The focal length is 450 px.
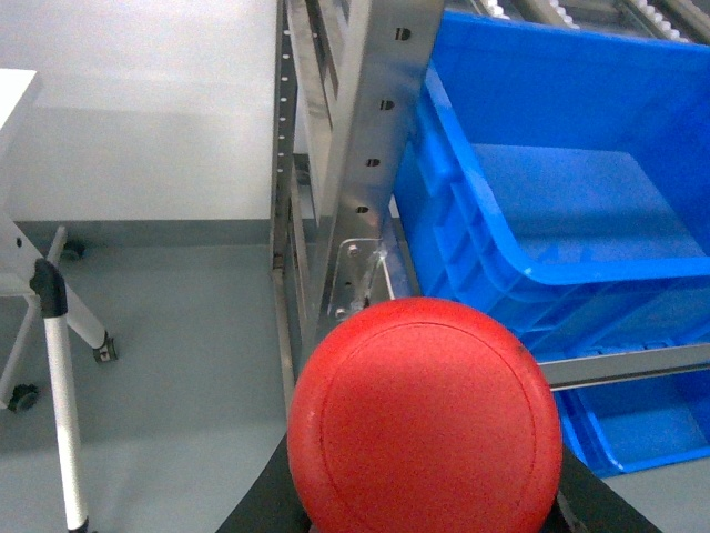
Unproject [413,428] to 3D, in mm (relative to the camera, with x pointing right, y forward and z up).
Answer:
(7, 65, -21)

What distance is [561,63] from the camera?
0.52 meters

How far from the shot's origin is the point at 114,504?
3.015 feet

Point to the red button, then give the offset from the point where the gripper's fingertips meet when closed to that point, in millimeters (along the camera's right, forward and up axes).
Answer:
(422, 422), offset (-1, -35, 2)

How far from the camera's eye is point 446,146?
344mm

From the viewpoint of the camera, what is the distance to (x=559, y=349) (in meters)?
0.40

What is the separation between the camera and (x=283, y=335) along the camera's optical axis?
1173mm

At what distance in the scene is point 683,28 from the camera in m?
1.03

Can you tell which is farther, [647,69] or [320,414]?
[647,69]

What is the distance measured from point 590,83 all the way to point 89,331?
3.457ft

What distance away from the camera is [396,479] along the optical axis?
66mm

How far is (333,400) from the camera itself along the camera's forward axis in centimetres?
6.0

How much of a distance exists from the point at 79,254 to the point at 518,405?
147.8cm

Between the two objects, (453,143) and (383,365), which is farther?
(453,143)

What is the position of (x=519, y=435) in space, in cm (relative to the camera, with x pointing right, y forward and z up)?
(2.0, 6.0, -2.1)

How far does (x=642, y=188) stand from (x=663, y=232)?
0.254 feet

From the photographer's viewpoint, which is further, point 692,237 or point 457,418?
point 692,237

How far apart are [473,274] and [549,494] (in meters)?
0.27
